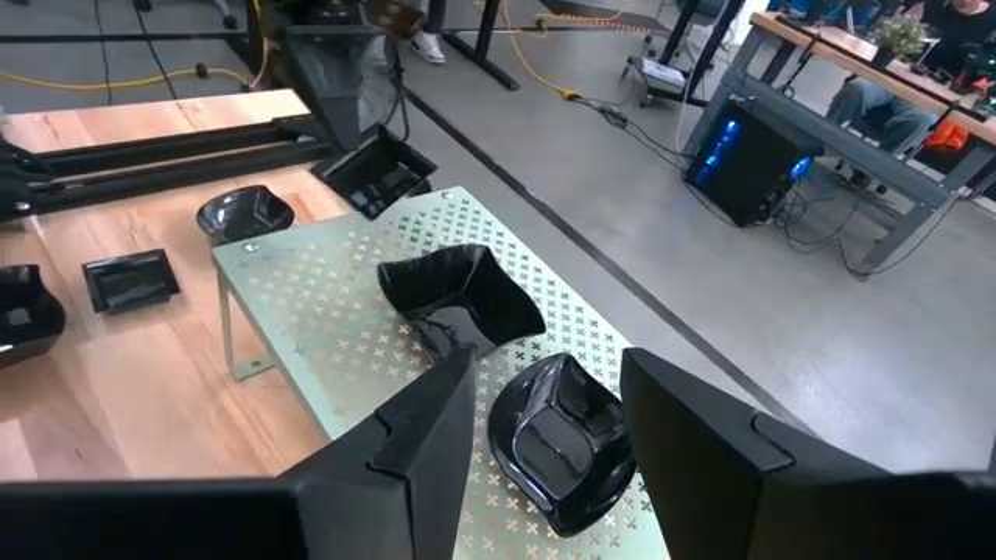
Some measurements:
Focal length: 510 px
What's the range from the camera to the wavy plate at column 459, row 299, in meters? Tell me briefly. About 0.347 m from the camera.
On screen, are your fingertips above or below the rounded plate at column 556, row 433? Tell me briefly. The fingertips appear above the rounded plate at column 556, row 433 in the photo.
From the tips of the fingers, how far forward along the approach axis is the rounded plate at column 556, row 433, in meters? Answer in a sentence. I'd say 0.152 m.
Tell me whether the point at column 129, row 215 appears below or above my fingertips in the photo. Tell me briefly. The point at column 129, row 215 appears above the fingertips in the photo.
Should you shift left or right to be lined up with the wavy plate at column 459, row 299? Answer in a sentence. I'm going with left.
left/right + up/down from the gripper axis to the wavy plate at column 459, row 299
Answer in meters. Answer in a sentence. It's 0.044 m left and 0.079 m down.
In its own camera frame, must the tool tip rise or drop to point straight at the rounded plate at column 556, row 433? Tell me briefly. In the picture, down.
